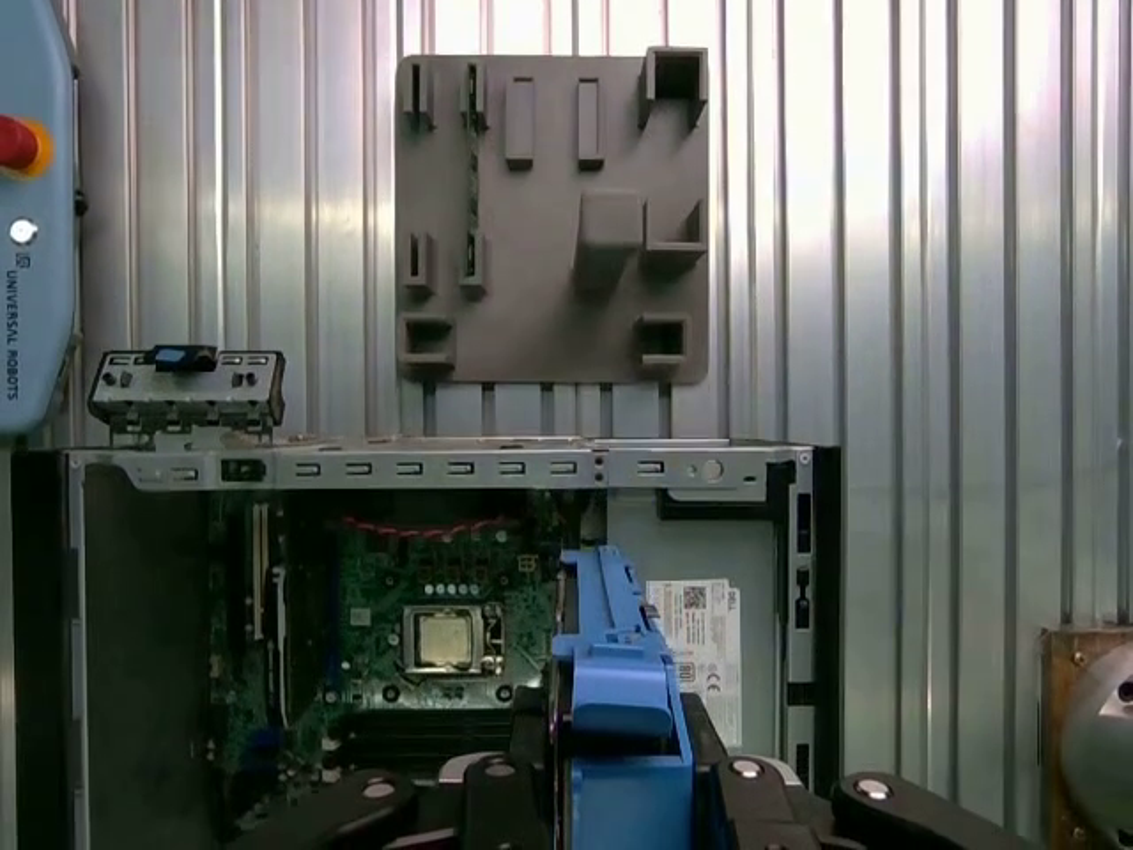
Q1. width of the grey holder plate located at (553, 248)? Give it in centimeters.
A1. About 20.2 centimeters, judging by the image.

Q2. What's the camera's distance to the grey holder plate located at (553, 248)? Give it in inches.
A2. I'd estimate 18.1 inches.

